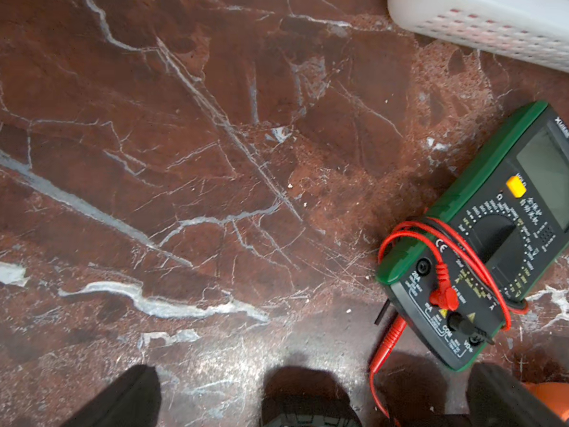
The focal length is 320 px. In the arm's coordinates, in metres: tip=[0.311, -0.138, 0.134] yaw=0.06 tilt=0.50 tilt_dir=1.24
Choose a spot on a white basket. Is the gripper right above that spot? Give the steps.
White basket: at (454, 1)
Spot straight below the gripper: (275, 275)
Error right in the image ≈ 0.060 m
Error up in the image ≈ 0.120 m
Image right, in the arm's axes = (cos(yaw), sin(yaw)) = (cos(0.06), sin(0.06)) = (0.998, 0.060)
Image up, in the arm's axes = (-sin(yaw), cos(yaw)) = (-0.060, 0.998)
Move = error right * image right + error up * image up = 0.060 * (0.998, 0.060) + 0.120 * (-0.060, 0.998) = (0.053, 0.123) m
Goal = tip + move = (0.311, -0.138) + (0.053, 0.123) = (0.364, -0.015) m
Length of the move = sqrt(0.053^2 + 0.123^2) = 0.134 m
Lined up (within 0.02 m)? 0.134 >= 0.02, so no
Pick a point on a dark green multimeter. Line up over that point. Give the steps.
Dark green multimeter: at (524, 197)
Spot straight below the gripper: (275, 275)
Error right in the image ≈ 0.160 m
Error up in the image ≈ 0.047 m
Image right, in the arm's axes = (cos(yaw), sin(yaw)) = (cos(0.06), sin(0.06)) = (0.998, 0.060)
Image up, in the arm's axes = (-sin(yaw), cos(yaw)) = (-0.060, 0.998)
Move = error right * image right + error up * image up = 0.160 * (0.998, 0.060) + 0.047 * (-0.060, 0.998) = (0.157, 0.057) m
Goal = tip + move = (0.311, -0.138) + (0.157, 0.057) = (0.468, -0.081) m
Length of the move = sqrt(0.157^2 + 0.057^2) = 0.167 m
Lined up to begin with (within 0.02 m)? 0.167 >= 0.02, so no
